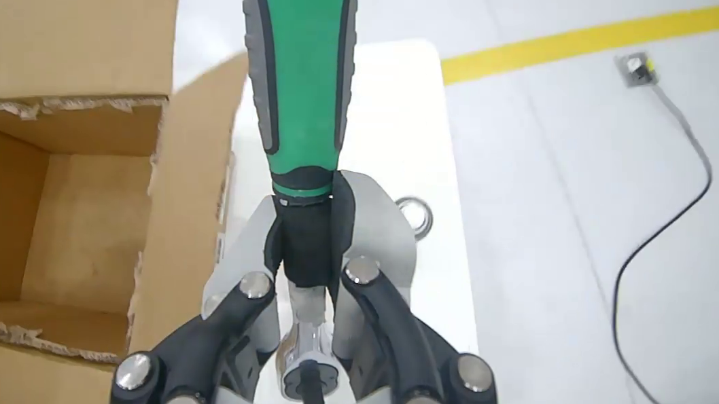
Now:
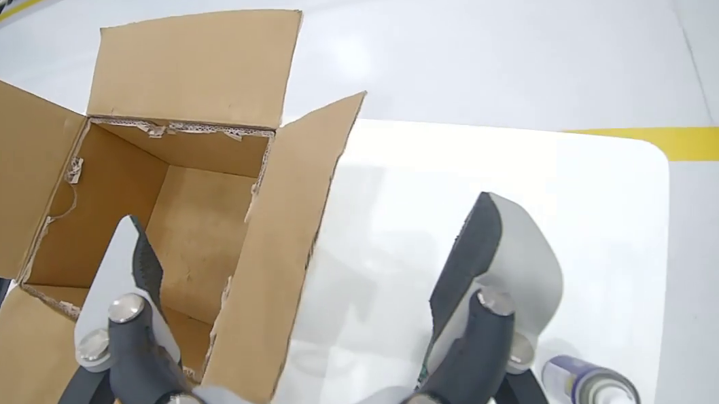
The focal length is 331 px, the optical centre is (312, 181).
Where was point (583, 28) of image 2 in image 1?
out of view
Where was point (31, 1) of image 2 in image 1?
out of view
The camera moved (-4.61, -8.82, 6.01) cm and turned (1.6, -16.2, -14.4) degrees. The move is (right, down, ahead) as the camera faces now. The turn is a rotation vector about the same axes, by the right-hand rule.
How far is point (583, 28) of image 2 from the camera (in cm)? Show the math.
Same point in image 1: out of view, so can't triangulate
Depth by eye ~ 99.1 cm
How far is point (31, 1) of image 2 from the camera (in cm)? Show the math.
Same point in image 1: out of view, so can't triangulate
Depth by eye ~ 245.8 cm
